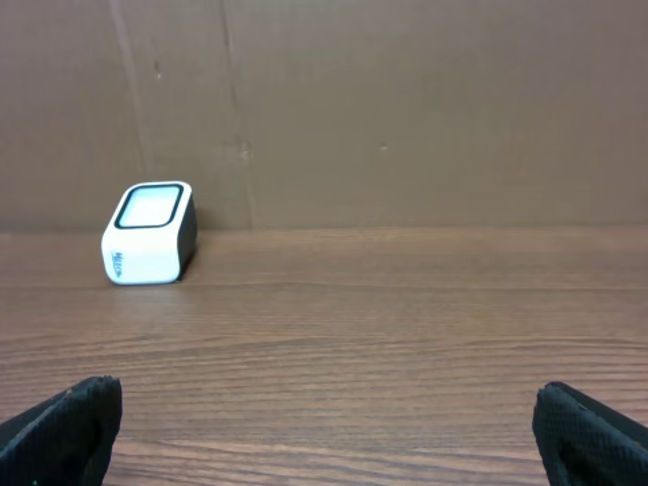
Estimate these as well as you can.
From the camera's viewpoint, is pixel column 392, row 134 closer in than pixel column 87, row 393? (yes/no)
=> no
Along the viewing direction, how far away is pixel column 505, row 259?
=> 0.528 m
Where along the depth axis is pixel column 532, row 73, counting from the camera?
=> 0.529 m
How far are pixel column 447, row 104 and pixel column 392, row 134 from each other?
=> 0.078 m
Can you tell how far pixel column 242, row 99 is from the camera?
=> 0.581 m
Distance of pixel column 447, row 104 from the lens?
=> 0.555 m
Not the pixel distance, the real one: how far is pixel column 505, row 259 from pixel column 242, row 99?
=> 0.394 m
